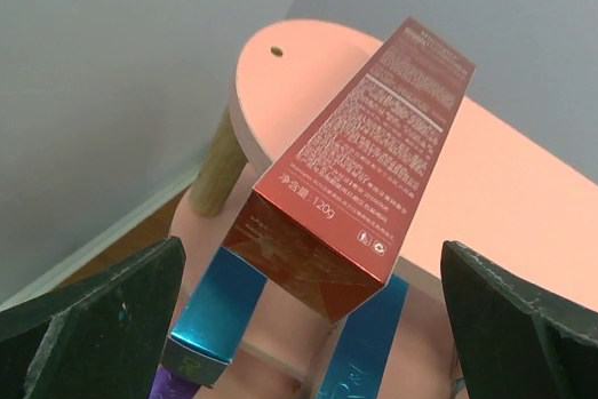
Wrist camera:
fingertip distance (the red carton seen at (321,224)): 1 centimeter
